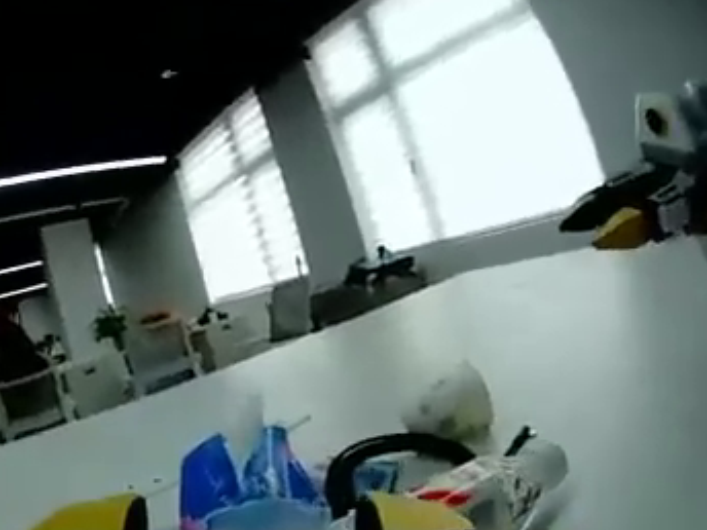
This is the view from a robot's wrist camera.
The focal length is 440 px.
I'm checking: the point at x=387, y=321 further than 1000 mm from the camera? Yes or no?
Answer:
Yes.
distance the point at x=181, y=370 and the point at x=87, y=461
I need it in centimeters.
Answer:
About 247.2 cm.
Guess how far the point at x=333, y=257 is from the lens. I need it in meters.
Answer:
About 3.271 m.
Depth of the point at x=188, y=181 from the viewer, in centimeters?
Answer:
About 455.4 cm.
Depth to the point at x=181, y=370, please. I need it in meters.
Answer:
About 2.837 m.
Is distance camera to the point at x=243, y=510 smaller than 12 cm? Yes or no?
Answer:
No.
